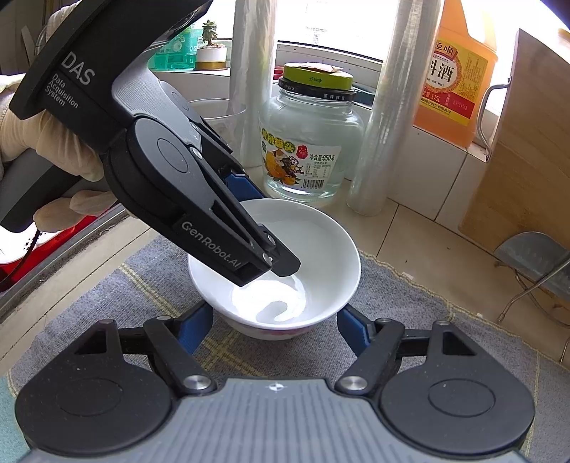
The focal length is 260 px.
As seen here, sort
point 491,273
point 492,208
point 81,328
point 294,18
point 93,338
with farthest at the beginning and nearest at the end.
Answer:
point 294,18
point 491,273
point 492,208
point 81,328
point 93,338

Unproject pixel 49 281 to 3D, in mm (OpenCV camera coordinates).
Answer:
(-219, 37, 185)

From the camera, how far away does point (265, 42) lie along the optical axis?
23.9cm

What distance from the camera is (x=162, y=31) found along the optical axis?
0.065 meters

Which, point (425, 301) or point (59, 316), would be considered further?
point (425, 301)

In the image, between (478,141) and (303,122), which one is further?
(478,141)

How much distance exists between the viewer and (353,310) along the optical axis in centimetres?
12.9

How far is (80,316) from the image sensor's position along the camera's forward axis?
162 millimetres

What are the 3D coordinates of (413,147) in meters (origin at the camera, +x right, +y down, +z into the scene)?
(0.168, -0.117, 0.277)

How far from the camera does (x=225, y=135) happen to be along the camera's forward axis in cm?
24.5

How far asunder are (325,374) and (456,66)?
1.087ft

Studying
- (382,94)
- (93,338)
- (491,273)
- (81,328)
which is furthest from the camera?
(491,273)

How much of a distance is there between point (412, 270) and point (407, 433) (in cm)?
23.7

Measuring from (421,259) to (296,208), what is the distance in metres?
0.160

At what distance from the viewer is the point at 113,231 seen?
0.785ft

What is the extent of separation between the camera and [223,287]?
0.167 meters

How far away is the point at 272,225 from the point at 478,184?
0.197 meters

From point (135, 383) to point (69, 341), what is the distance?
0.160 m

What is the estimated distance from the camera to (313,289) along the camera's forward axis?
18.1cm

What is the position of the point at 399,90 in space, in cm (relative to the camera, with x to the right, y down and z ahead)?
(11.7, -14.4, 20.0)

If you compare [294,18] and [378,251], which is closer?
[378,251]

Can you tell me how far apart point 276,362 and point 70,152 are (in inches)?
6.71

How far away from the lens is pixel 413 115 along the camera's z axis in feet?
0.704
